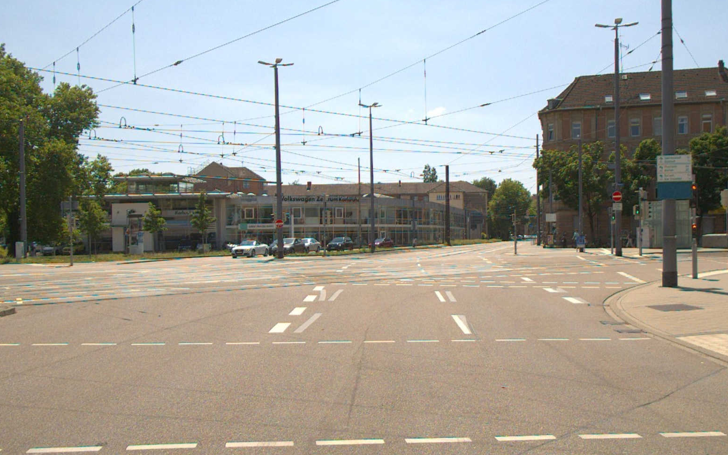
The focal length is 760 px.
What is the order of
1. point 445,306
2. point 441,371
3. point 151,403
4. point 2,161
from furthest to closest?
1. point 2,161
2. point 445,306
3. point 441,371
4. point 151,403

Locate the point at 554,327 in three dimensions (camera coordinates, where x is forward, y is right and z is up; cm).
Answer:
(1362, 346, -173)

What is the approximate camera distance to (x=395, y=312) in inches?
633

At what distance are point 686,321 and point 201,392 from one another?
32.7 feet

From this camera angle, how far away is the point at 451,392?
7.73 m

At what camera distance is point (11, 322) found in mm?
14173

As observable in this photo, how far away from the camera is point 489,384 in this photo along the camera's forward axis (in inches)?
319

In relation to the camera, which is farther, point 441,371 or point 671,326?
point 671,326

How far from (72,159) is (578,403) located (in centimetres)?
7259

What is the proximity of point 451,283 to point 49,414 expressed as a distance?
18.4 meters

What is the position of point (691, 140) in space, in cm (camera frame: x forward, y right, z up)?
(7722, 3364, 853)

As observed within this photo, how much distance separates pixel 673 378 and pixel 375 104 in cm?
6955

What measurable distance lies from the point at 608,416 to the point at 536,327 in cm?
693

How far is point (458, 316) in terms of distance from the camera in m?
15.4

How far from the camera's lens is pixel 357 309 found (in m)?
16.8

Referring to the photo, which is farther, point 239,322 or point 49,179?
point 49,179

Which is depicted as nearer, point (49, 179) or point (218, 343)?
point (218, 343)

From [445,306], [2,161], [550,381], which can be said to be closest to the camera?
[550,381]

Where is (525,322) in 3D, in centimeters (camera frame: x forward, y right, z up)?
(1433, 308, -172)

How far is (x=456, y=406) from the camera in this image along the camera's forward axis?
6976mm

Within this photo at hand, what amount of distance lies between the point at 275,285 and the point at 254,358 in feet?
43.8

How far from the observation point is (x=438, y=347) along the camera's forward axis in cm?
1084

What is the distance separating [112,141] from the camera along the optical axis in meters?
31.1
